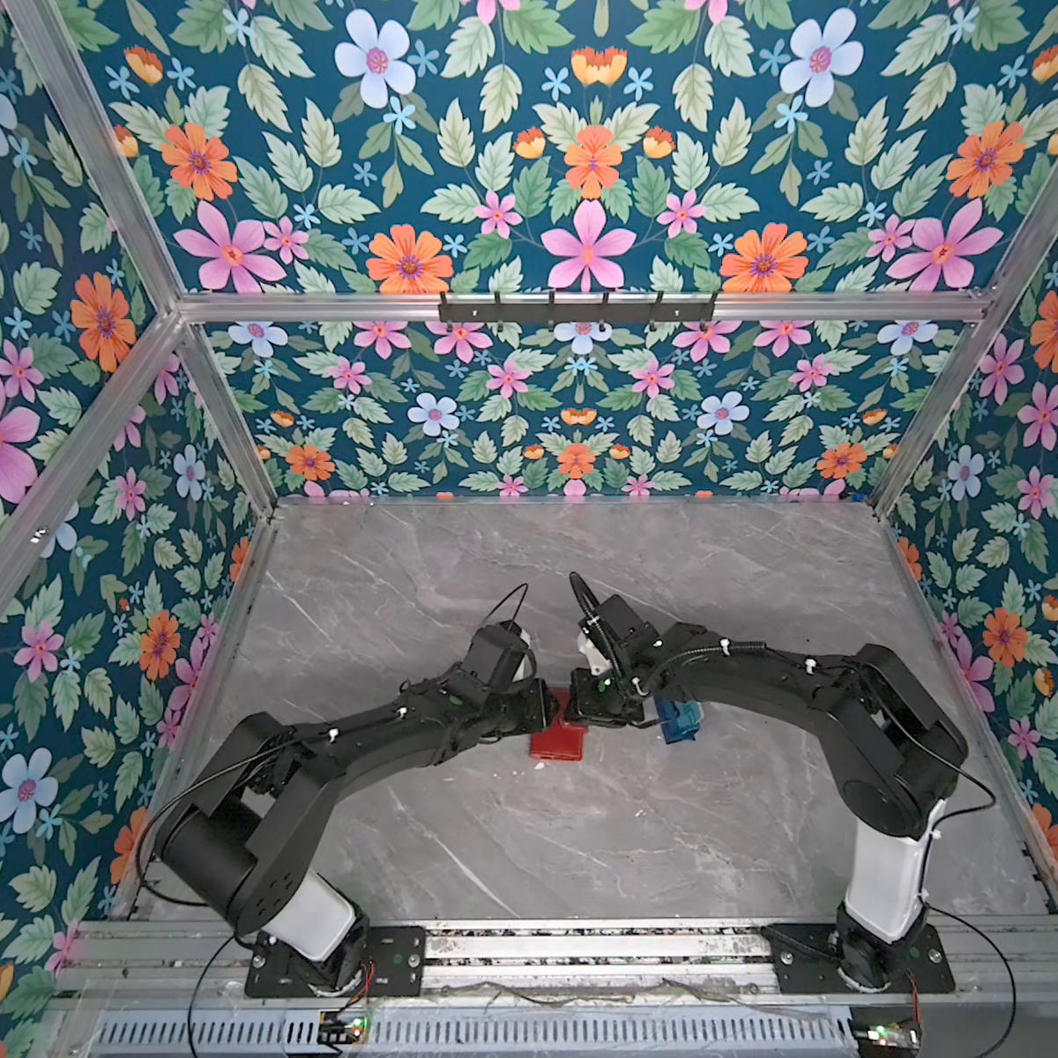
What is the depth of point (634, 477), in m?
1.23
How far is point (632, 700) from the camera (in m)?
0.79
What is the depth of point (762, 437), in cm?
116.0
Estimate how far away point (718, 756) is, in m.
0.92
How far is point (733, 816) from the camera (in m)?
0.87
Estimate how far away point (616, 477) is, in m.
1.23
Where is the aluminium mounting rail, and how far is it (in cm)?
(489, 964), 76.8 cm
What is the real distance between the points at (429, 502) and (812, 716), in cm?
88.5
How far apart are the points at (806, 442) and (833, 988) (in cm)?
83.5
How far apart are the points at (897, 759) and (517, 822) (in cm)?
51.7
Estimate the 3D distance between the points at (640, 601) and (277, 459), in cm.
71.9
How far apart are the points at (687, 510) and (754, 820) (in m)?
0.57
